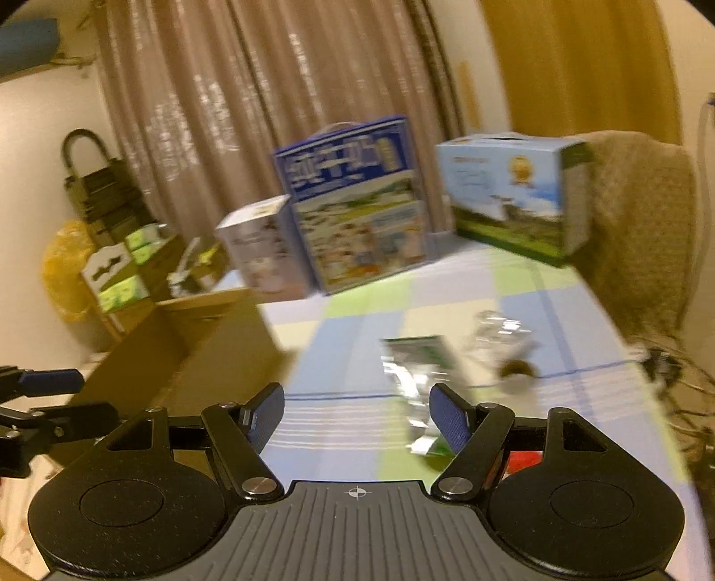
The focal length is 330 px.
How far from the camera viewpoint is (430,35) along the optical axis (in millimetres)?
1031

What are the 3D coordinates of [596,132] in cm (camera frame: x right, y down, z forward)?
(51.8, -38.3, 50.8)

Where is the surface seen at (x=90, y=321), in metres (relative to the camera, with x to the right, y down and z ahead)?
(-1.436, 0.067, 1.367)

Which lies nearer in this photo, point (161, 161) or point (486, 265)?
point (486, 265)

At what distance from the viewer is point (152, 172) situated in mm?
1625

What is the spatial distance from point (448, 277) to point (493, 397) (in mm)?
278

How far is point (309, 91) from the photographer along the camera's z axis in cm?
127.9

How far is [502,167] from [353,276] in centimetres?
33.7

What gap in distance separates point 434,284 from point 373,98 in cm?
114.2

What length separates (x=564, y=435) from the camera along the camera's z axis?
0.240ft

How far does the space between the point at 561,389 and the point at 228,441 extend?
36.1cm

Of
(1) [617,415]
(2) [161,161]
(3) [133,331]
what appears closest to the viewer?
(1) [617,415]

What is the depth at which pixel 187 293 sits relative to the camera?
123.4 centimetres

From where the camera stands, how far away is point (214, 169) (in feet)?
5.197

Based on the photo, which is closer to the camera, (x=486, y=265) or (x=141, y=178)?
(x=486, y=265)

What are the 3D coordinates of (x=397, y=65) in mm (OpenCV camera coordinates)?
(173, -1054, 1153)

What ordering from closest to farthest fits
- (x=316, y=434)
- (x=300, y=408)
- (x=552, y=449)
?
(x=552, y=449) → (x=316, y=434) → (x=300, y=408)

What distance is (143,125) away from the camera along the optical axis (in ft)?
4.718

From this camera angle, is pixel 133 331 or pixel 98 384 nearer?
pixel 98 384

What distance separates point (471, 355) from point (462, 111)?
1248 mm

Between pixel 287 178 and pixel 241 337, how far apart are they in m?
0.270

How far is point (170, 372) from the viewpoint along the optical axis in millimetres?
517

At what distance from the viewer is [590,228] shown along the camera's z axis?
58.0cm
